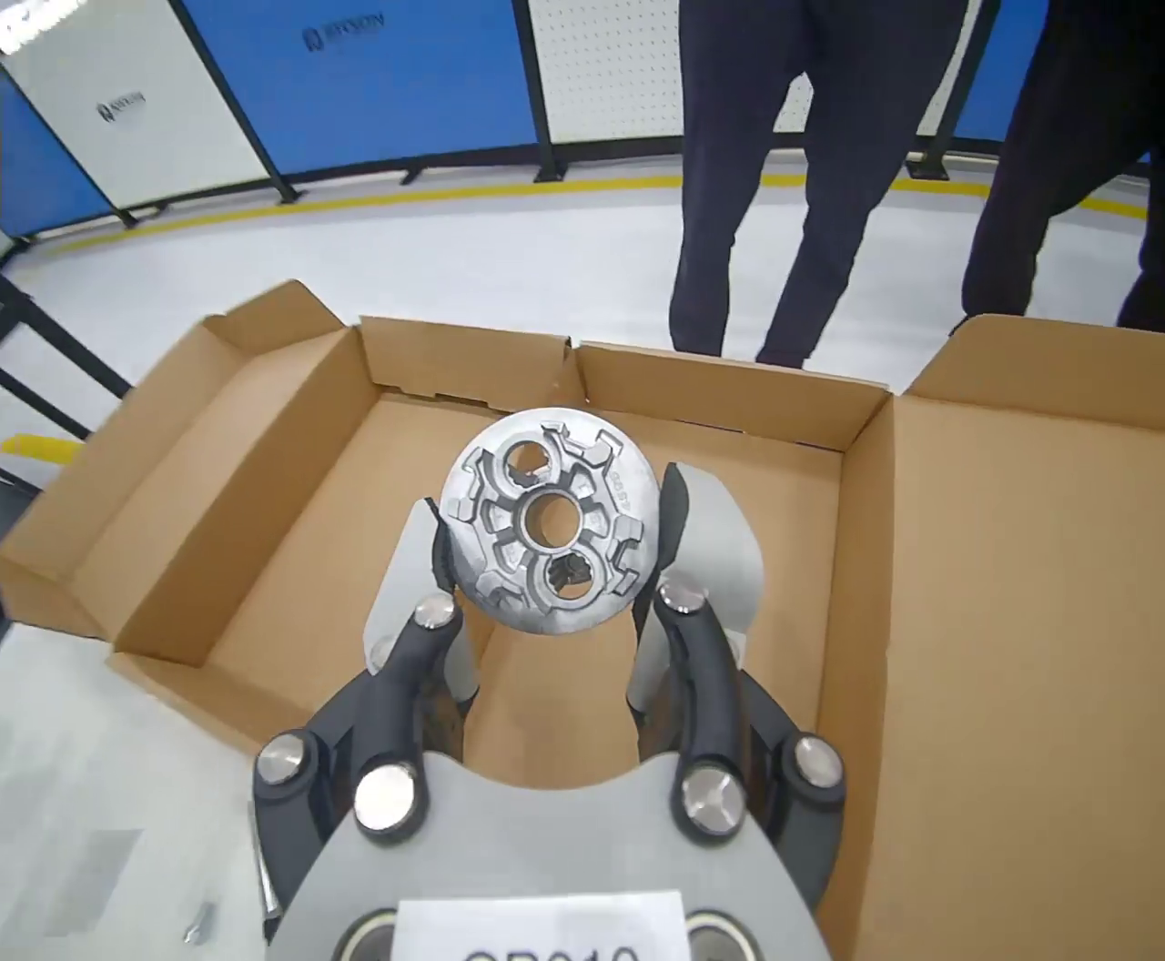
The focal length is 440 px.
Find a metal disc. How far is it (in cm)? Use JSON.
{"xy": [628, 497], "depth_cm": 10.9}
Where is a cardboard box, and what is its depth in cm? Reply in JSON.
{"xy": [955, 593], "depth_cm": 21.0}
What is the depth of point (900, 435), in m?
0.261
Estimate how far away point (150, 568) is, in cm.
29.8
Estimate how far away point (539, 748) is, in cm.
26.5
